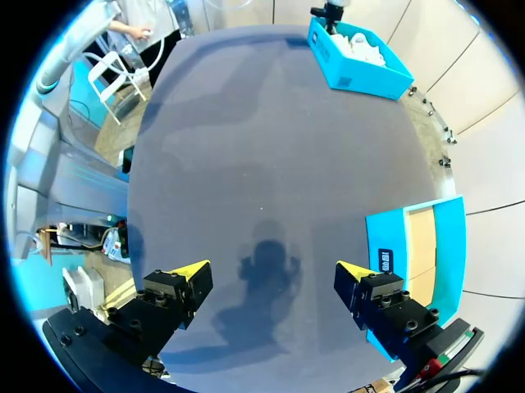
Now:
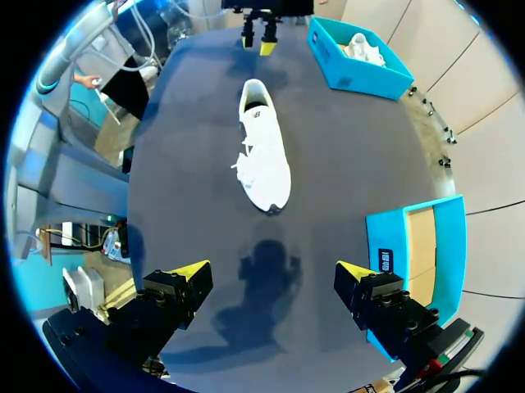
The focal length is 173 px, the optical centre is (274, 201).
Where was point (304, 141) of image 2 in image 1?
[304, 141]
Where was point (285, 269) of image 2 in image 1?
[285, 269]
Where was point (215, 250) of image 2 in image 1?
[215, 251]
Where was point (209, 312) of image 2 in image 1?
[209, 312]
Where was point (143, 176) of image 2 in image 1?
[144, 176]
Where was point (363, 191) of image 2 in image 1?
[363, 192]
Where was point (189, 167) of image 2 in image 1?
[190, 167]
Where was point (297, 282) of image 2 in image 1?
[297, 283]
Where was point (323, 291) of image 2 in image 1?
[323, 291]
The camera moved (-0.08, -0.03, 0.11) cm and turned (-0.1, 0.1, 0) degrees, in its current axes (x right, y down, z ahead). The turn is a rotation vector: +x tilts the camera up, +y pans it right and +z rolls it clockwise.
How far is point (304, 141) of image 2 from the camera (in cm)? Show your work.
In image 1: (304, 141)
Lens distortion: small
Without the rotation = (304, 141) rotated by (0.1, -0.1, 0) degrees = (304, 141)
Parallax in x = 304 - 304 = 0 px, too small to triangulate
Depth: about 41.1 cm
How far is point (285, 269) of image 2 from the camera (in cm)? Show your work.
In image 1: (285, 269)
Lens distortion: small
Without the rotation = (285, 269) rotated by (0.1, -0.1, 0) degrees = (285, 269)
Parallax in x = 285 - 285 = 0 px, too small to triangulate
Depth: about 35.9 cm
